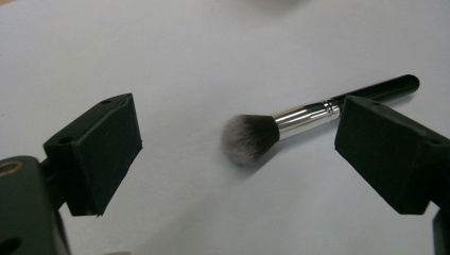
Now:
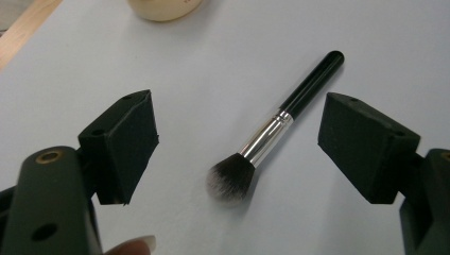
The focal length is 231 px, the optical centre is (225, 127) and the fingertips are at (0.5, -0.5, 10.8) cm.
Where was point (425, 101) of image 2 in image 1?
out of view
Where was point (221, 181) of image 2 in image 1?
[242, 126]
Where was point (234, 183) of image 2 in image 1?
[254, 135]
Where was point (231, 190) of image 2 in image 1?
[248, 141]
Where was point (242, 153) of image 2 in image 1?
[274, 117]
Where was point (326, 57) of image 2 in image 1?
[399, 76]
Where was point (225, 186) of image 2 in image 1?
[244, 133]
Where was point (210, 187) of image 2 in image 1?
[228, 129]
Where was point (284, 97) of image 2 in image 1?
[337, 94]
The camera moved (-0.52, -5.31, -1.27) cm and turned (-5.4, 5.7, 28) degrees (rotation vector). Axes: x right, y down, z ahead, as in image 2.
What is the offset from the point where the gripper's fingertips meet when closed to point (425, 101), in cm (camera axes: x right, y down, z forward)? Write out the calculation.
Same point in image 1: out of view, so can't triangulate
Depth ≈ 18.4 cm
Right of the camera ≈ 16.1 cm
Down from the camera ≈ -2.1 cm
From the fingertips = (right, down, depth) − fingertips = (16.1, -2.1, 18.4) − (0.5, -0.5, 10.8) = (15.6, -1.6, 7.6) cm
Would closing now pinch that exact spot? no
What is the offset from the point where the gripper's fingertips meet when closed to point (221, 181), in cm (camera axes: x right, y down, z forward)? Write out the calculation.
Same point in image 1: (242, 126)
Lens distortion: small
With the camera's turn undone = (242, 126) rotated by (5.4, -5.7, -28) degrees = (212, 103)
Parallax in y = 103 − 181 = -78 px
Pixels from centre = 103 − 127 = -24 px
Depth = (focal length × move down − pixels from centre × move ahead) ÷ parallax = (231 × (-5.31) − (-24) × (-1.27)) ÷ (-78) = (-1226.61 − 30.48) ÷ (-78) = -1257.09 ÷ (-78) = 16.1 cm
Right of the camera = (x − centre x) × depth ÷ focal length = (221 − 225) × 16.1 ÷ 231 = -0.3 cm
Down from the camera = (y − centre y) × depth ÷ focal length = (181 − 127) × 16.1 ÷ 231 = 3.8 cm
From the fingertips = (right, down, depth) − fingertips = (-0.3, 3.8, 16.1) − (0.5, -0.5, 10.8) = (-0.8, 4.3, 5.3) cm
Would closing now pinch that exact spot? no
